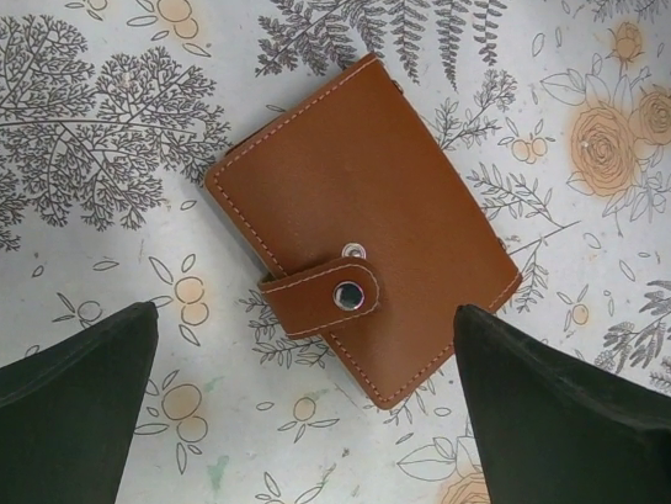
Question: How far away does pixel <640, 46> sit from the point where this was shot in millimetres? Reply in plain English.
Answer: In camera coordinates, pixel <640, 46> has a depth of 260 mm.

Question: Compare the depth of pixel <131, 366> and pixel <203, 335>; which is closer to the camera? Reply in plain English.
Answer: Between pixel <131, 366> and pixel <203, 335>, the one that comes first in depth is pixel <131, 366>.

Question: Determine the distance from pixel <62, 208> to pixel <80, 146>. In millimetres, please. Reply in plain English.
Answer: The Euclidean distance from pixel <62, 208> to pixel <80, 146> measures 21 mm.

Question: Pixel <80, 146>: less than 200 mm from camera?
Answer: Yep.

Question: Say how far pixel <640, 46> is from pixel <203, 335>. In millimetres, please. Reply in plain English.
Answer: From pixel <640, 46> to pixel <203, 335> it is 246 mm.

